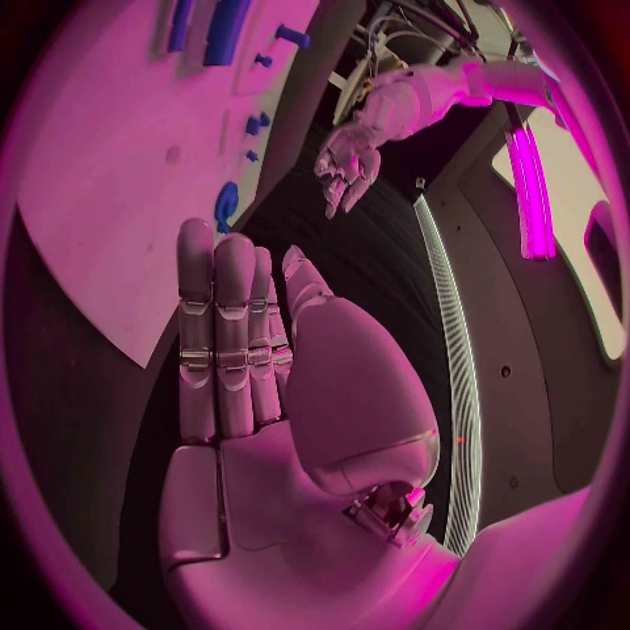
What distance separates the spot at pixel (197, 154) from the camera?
0.147 m or so.
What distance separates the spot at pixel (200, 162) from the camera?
0.159 m or so.
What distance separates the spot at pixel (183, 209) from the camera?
0.172 m or so.
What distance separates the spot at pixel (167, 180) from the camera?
0.122 m or so.
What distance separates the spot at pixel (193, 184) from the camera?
0.169 m or so.
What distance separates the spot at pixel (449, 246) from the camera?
1.708 m or so.
